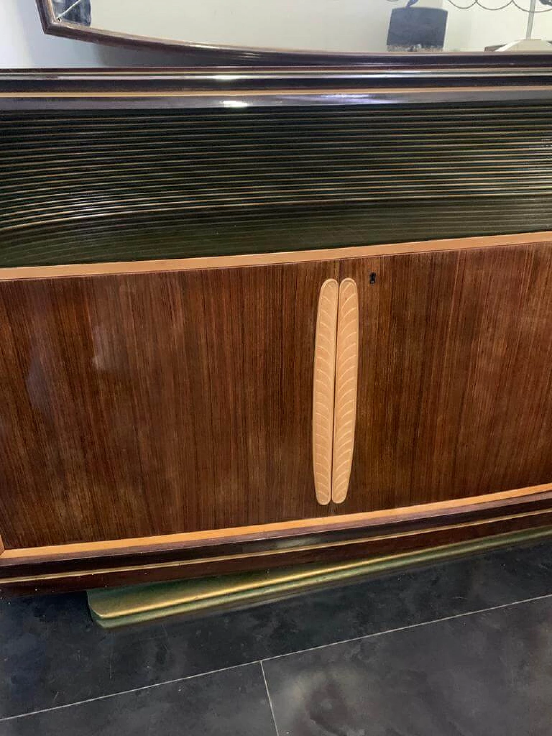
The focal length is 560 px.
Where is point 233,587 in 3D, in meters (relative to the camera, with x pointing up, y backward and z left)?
(-0.34, -0.88, 0.07)

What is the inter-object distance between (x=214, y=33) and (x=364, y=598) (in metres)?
0.85

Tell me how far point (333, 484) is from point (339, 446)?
0.21ft

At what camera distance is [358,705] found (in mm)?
741

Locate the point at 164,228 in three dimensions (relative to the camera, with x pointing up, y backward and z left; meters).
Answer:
(0.15, -0.60, 0.12)

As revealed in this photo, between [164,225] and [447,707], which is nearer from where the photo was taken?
[164,225]

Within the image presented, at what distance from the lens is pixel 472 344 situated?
717mm

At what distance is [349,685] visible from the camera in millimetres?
765

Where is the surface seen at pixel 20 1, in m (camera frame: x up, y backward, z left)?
(0.52, -0.80, 0.36)

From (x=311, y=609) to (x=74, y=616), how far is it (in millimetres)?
362

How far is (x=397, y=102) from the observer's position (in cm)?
56

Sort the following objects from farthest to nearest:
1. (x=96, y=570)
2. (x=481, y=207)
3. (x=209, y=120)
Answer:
(x=96, y=570) → (x=481, y=207) → (x=209, y=120)

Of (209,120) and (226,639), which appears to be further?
(226,639)

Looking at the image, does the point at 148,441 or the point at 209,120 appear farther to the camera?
the point at 148,441

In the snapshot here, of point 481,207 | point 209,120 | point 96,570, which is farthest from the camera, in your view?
point 96,570

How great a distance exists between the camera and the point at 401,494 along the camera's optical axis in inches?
32.1

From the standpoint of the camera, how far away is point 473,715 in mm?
731

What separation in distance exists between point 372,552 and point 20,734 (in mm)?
522

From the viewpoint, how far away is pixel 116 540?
0.76 meters

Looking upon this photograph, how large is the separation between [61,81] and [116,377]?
30cm

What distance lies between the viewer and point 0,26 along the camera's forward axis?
0.81 meters

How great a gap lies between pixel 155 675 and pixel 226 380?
1.43 feet

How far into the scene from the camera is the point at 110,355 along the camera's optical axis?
0.63 meters
